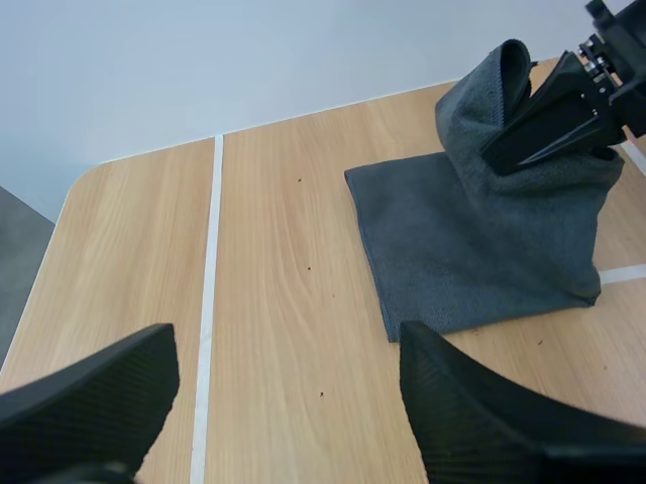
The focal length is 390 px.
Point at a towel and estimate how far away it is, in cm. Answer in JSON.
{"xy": [474, 243], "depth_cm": 35.3}
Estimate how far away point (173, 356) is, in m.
0.116
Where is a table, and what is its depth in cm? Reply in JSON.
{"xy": [86, 186], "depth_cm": 52.8}
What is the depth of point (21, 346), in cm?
40.2
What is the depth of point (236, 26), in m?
0.418
